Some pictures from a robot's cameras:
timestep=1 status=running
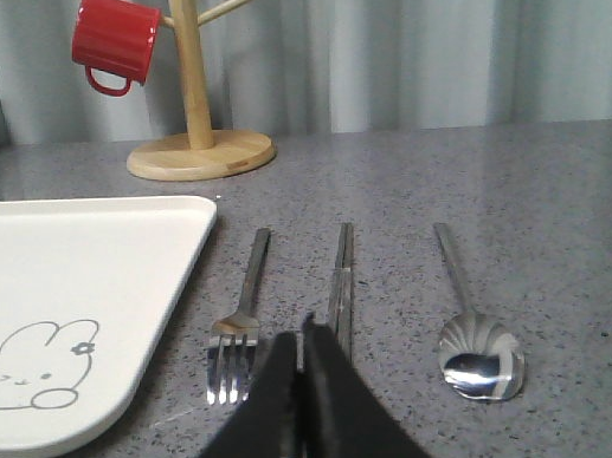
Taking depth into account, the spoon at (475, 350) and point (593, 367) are 52mm apart.
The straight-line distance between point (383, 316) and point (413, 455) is 243mm.
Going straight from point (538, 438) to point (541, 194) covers 269mm.
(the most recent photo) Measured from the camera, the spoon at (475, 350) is 269mm away.
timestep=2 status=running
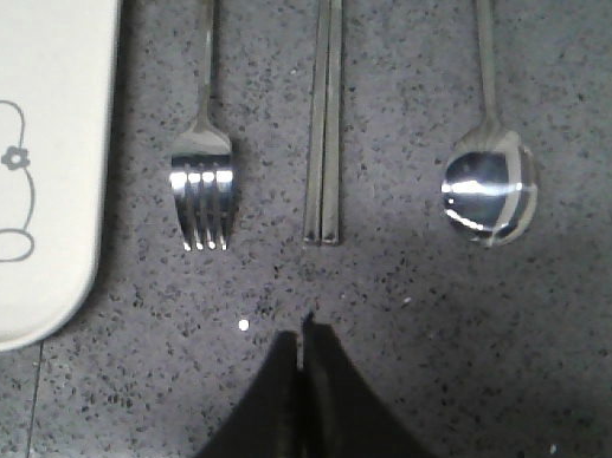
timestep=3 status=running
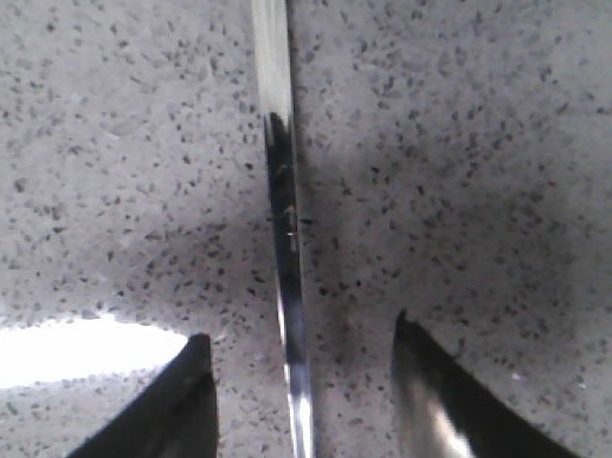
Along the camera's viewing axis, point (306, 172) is 152mm out.
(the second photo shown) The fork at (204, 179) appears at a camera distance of 226mm.
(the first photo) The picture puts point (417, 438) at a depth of 233mm.
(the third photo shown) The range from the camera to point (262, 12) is 147mm.
